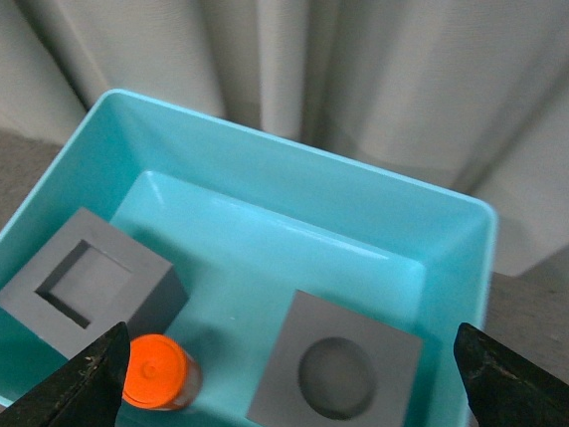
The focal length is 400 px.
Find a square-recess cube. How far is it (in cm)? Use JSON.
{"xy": [93, 279], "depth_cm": 29.3}
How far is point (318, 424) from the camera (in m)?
0.237
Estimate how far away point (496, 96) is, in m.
0.239
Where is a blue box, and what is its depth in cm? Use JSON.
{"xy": [261, 216], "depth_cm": 38.9}
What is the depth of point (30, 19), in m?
0.315
